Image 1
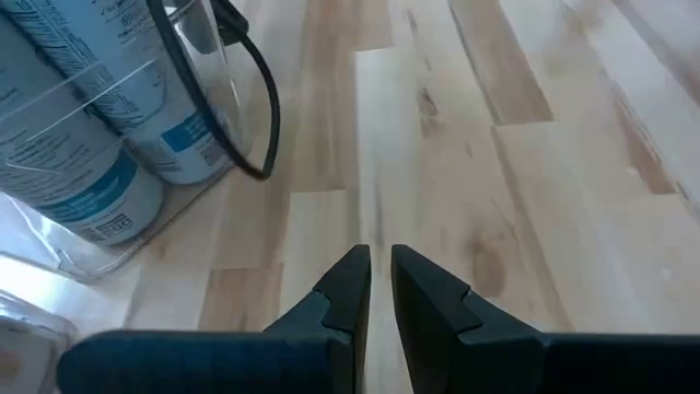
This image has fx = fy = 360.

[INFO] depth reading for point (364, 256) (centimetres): 10
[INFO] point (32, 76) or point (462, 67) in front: point (32, 76)
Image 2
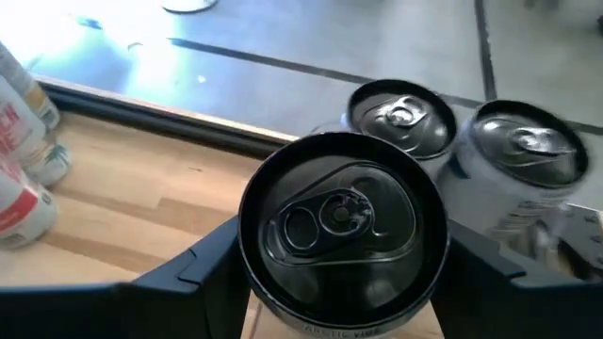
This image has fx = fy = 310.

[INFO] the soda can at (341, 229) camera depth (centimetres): 8
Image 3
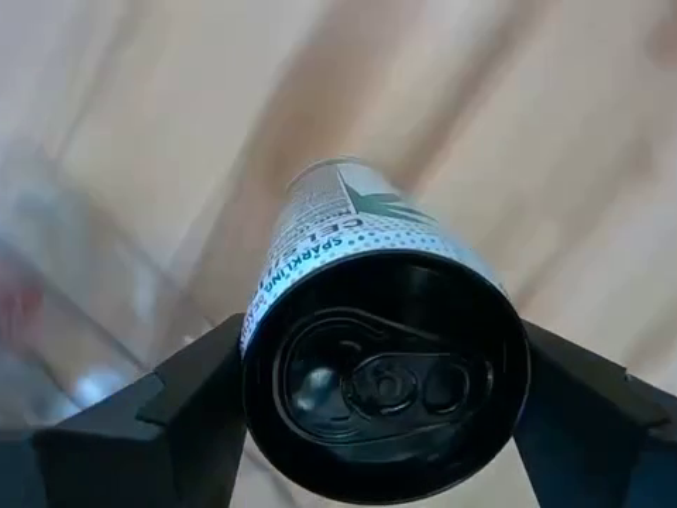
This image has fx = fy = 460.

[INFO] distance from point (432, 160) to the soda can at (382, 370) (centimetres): 17
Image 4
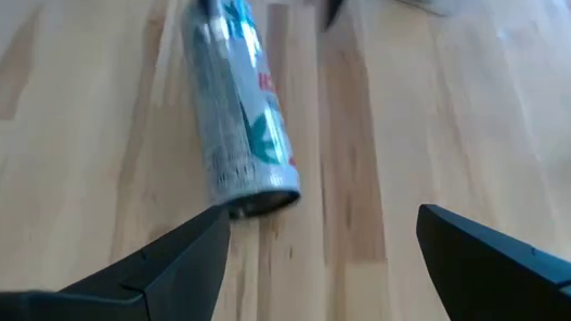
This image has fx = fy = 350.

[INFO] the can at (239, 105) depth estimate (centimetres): 21
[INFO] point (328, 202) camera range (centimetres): 25
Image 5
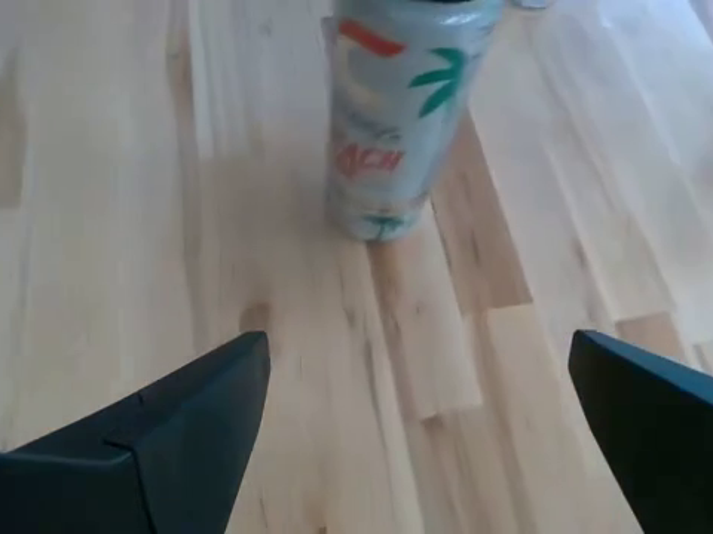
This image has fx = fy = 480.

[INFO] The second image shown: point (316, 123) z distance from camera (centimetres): 154
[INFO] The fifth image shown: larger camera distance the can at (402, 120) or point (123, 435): can at (402, 120)
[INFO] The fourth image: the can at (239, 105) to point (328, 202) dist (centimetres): 9
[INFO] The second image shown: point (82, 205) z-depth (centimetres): 28
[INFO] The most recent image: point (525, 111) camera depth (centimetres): 32
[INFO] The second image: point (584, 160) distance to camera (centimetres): 13
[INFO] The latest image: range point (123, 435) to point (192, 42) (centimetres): 32
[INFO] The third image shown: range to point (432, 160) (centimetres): 24
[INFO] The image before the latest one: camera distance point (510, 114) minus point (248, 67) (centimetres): 7
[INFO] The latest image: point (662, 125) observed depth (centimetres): 33
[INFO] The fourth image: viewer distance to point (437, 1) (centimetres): 32
